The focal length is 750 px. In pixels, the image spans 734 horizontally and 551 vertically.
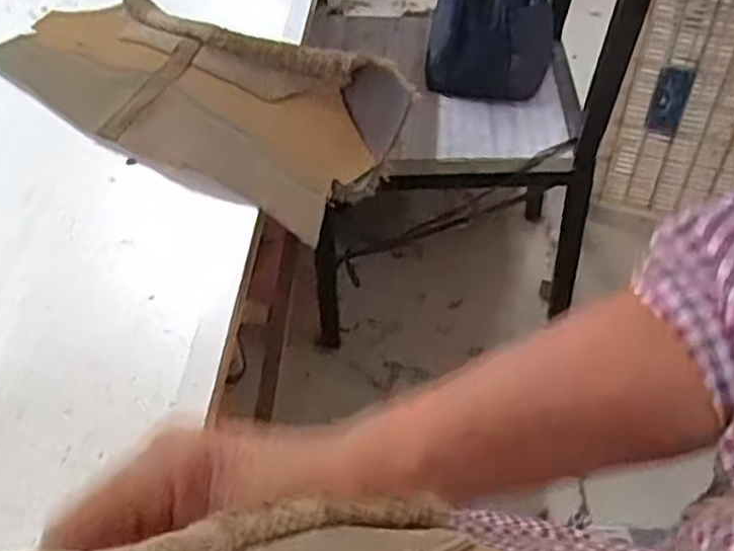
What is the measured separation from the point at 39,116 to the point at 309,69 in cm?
21.3

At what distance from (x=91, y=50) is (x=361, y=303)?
2.354 ft

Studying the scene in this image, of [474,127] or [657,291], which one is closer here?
[657,291]

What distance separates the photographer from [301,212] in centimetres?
50.3

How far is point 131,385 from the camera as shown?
41.2 cm

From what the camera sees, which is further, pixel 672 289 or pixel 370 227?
pixel 370 227

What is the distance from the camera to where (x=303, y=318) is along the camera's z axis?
122.8cm

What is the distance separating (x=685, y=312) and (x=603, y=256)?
3.834 feet

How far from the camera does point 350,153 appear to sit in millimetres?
535

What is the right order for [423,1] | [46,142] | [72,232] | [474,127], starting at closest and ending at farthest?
[72,232] → [46,142] → [474,127] → [423,1]

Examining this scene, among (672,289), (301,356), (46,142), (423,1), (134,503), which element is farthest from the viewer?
(423,1)

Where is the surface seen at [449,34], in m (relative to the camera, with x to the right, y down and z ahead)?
(0.119, -0.349, 1.078)

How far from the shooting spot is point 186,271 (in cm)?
46.5

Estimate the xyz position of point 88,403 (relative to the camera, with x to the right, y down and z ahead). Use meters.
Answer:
(-0.150, 0.069, 0.405)

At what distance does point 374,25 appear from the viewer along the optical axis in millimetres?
1243

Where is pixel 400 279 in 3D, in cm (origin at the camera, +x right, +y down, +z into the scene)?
(5.6, 0.6, 125.3)

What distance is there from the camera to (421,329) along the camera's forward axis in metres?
1.267

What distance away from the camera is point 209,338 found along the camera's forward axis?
0.432 meters

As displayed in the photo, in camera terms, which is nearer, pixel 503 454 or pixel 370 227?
pixel 503 454

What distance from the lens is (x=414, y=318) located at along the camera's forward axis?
1.267m

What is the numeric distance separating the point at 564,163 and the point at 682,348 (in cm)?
69.0

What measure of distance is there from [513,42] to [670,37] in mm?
270

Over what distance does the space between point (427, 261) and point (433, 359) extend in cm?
16.5
